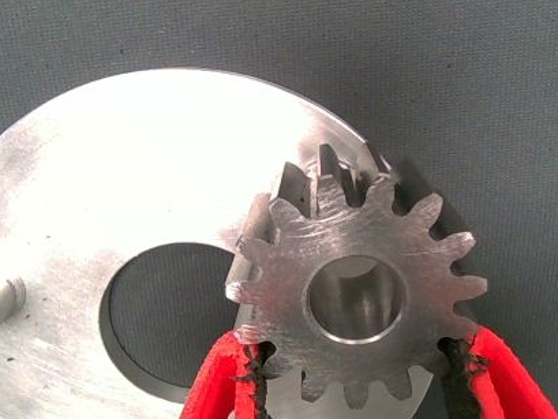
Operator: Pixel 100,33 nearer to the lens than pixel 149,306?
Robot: Yes.
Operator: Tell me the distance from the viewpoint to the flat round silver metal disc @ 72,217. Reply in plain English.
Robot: Along the camera's viewing axis, the flat round silver metal disc @ 72,217 is 13.5 centimetres out.
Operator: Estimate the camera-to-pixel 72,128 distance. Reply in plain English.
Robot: From the lens, pixel 72,128 is about 12.9 centimetres away.
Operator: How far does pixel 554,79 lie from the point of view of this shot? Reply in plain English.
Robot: The distance between the lens and pixel 554,79 is 12.8 centimetres.
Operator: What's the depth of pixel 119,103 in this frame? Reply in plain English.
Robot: Measured from the camera, pixel 119,103 is 12.7 centimetres away.
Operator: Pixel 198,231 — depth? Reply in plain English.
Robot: From the viewpoint of this photo, pixel 198,231 is 13.5 centimetres away.
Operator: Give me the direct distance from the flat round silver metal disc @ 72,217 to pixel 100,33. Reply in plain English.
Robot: A straight line from the flat round silver metal disc @ 72,217 to pixel 100,33 would be 4.6 centimetres long.
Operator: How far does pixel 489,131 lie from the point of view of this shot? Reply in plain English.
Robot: In this image, the depth of pixel 489,131 is roughly 13.3 centimetres.
